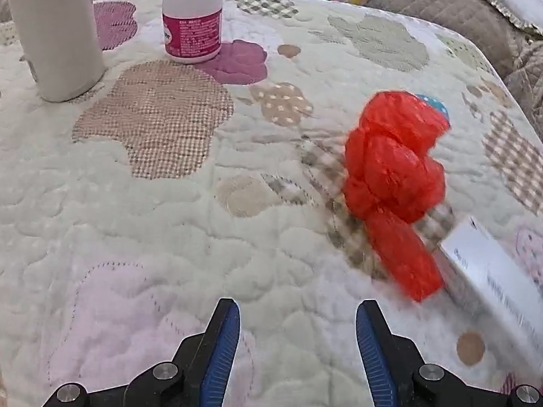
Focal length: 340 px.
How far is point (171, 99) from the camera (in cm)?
22.1
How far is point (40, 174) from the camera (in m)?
0.17
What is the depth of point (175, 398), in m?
0.07
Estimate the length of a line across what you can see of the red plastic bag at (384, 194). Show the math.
Physical size: about 5.6 cm
Edges: (343, 193), (443, 197)
Size in pixels = sqrt((443 - 343)^2 + (197 - 193)^2) = 100 px
